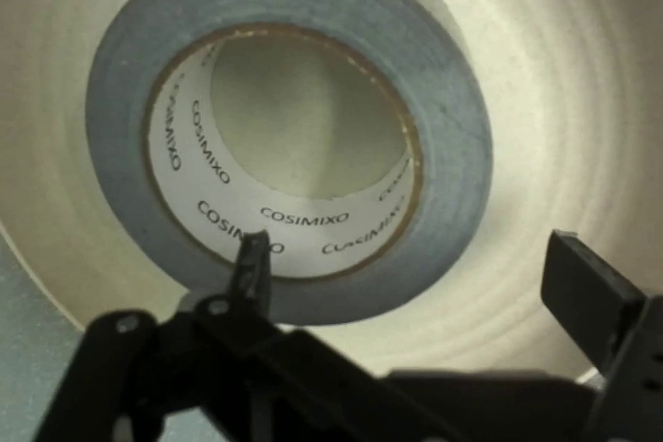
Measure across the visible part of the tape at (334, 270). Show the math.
Real span ≈ 12.2 cm
Edges: (94, 59), (484, 205)
Apparent span = √((484 − 94)² + (205 − 59)²) = 416 px
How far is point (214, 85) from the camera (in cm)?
20.1
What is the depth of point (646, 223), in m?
0.176
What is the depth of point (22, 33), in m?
0.194
